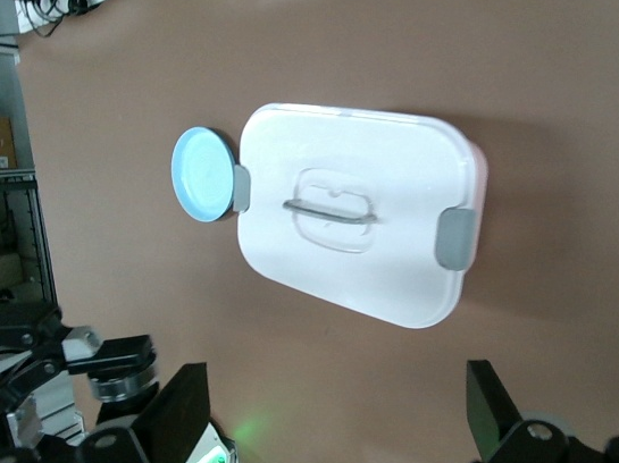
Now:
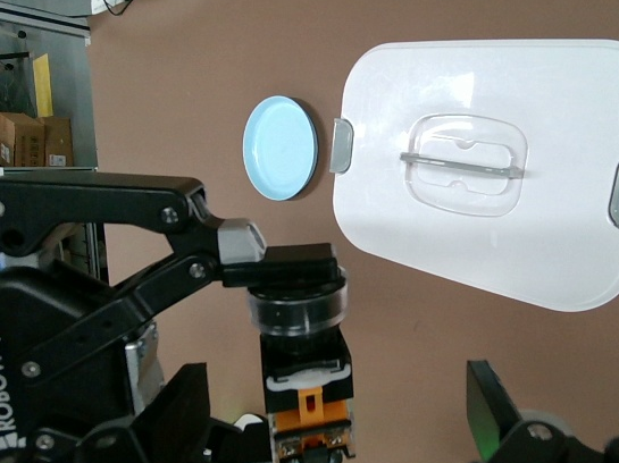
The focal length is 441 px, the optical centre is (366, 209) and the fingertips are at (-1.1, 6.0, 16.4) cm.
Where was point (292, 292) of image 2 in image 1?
[116, 374]
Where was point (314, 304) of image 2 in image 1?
[132, 379]
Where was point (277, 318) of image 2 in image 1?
[107, 392]
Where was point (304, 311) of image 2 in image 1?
[126, 384]
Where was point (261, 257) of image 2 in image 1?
[94, 353]
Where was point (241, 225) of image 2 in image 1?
[80, 334]
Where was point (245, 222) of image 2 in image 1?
[84, 331]
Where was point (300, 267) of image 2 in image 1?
[119, 358]
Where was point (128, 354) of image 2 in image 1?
[9, 420]
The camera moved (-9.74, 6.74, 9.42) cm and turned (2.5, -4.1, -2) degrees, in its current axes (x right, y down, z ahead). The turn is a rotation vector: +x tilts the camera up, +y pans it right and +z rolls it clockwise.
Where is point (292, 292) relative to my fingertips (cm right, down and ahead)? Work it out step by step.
In image 1: (116, 374)
Lens distortion: small
With the camera's turn undone = (116, 374) rotated by (-2.5, 4.1, 2) degrees = (147, 381)
Disparity in x = 147 - 292 = -145 px
Pixels from centre = 147 - 366 = -219 px
Depth = (focal length * move right - pixels from centre * move ahead) / disparity = (441 * (-9.74) - (-219) * 9.42) / (-145) = (-4295.34 - (-2062.98)) / (-145) = -2232.36 / (-145) = 15.4 cm
Right of the camera = (x - centre x) * depth / focal length = (292 - 366) * 15.4 / 441 = -2.6 cm
Down from the camera = (y - centre y) * depth / focal length = (292 - 209) * 15.4 / 441 = 2.9 cm
Offset = (right, down, depth) - fingertips = (-2.6, 2.9, 15.4) - (-1.1, 6.0, 16.4) = (-1.5, -3.1, -1.0) cm
Would closing now pinch that exact spot? no
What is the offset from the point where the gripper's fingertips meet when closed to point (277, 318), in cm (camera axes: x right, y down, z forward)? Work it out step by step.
In image 1: (107, 392)
Lens distortion: small
With the camera's turn undone = (107, 392) rotated by (-2.5, 4.1, 2) degrees = (137, 399)
Disparity in x = 137 - 277 = -140 px
Pixels from centre = 137 - 366 = -229 px
Depth = (focal length * move right - pixels from centre * move ahead) / disparity = (441 * (-9.74) - (-229) * 9.42) / (-140) = (-4295.34 - (-2157.18)) / (-140) = -2138.16 / (-140) = 15.3 cm
Right of the camera = (x - centre x) * depth / focal length = (277 - 366) * 15.3 / 441 = -3.1 cm
Down from the camera = (y - centre y) * depth / focal length = (318 - 209) * 15.3 / 441 = 3.8 cm
Offset = (right, down, depth) - fingertips = (-3.1, 3.8, 15.3) - (-1.1, 6.0, 16.4) = (-2.0, -2.2, -1.1) cm
Would closing now pinch that exact spot? no
